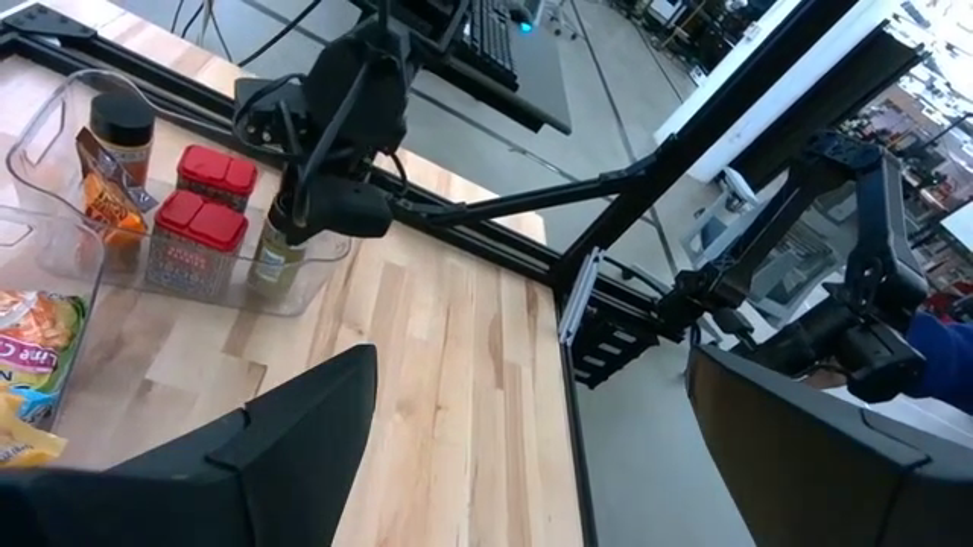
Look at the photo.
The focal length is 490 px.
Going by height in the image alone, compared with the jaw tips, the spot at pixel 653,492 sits lower.
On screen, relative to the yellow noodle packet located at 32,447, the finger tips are higher.
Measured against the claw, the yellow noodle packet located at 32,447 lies left.
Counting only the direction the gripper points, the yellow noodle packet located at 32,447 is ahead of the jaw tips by 119 mm.
